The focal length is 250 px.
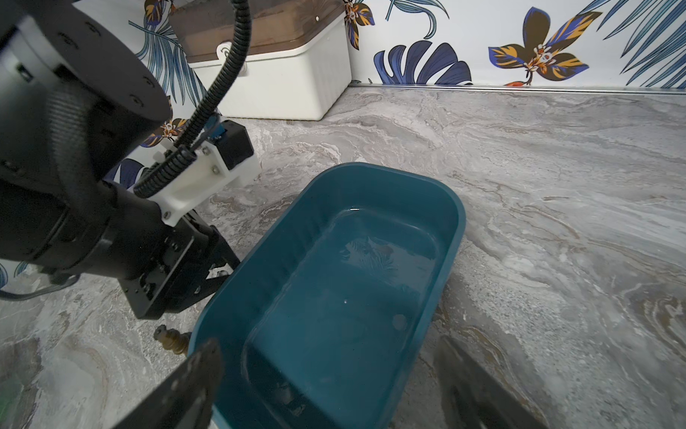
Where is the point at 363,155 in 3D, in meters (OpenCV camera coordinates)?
(0.032, -0.090, 0.412)

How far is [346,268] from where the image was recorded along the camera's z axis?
0.282 m

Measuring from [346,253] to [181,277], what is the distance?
0.550ft

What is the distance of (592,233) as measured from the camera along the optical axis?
25.9 cm

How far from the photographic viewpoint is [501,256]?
0.856 ft

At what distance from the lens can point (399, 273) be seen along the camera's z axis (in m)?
0.266

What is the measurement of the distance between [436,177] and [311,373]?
265mm

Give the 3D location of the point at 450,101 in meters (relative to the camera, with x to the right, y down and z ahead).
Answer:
(0.193, -0.190, 0.462)

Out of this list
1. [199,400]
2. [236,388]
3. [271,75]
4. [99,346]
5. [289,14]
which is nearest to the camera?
[199,400]

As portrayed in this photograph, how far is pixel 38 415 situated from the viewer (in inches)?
9.72

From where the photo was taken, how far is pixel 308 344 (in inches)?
9.44

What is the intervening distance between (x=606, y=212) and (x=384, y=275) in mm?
232

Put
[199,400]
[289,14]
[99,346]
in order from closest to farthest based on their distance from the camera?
1. [199,400]
2. [99,346]
3. [289,14]

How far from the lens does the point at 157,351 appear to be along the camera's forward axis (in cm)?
26.7

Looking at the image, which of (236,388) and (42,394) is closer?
(236,388)

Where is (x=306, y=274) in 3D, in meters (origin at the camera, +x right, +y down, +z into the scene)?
(-0.042, 0.063, 0.287)

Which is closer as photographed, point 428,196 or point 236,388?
point 236,388

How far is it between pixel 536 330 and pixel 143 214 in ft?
1.032

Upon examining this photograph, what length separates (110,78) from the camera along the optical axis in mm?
105

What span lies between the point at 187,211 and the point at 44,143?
98 mm

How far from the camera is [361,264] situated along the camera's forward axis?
11.10 inches

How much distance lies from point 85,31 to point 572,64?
1.883ft
